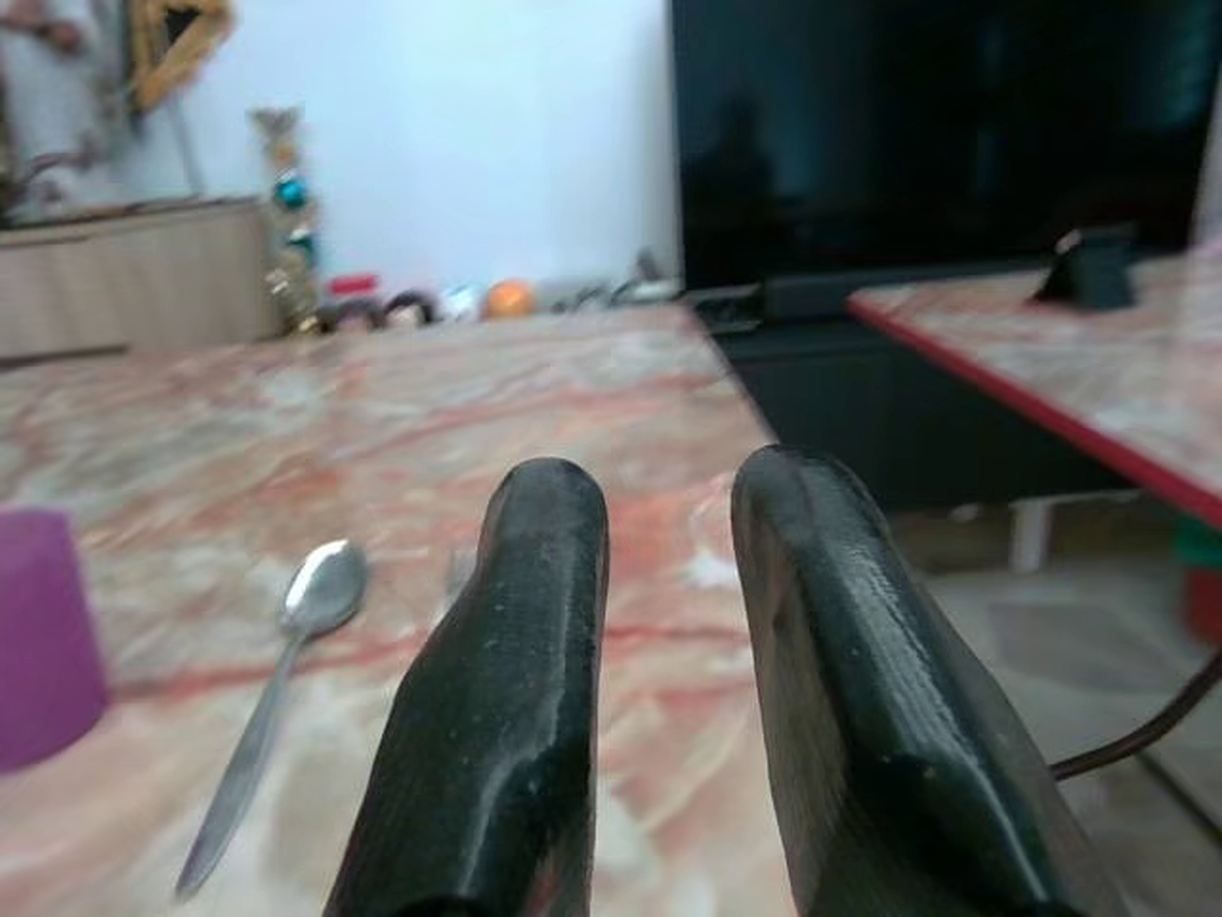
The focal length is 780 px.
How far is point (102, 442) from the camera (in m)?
0.60
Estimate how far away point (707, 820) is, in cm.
22.5
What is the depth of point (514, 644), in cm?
6.4
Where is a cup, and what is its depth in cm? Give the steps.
Pixel: (52, 682)
Endpoints: (53, 512), (53, 753)
Apparent size = 753 - 512 = 241 px
Physical size ~ 8.5 cm
Depth = focal length * physical size / apparent size = 780 * 8.5 / 241 = 27.5 cm
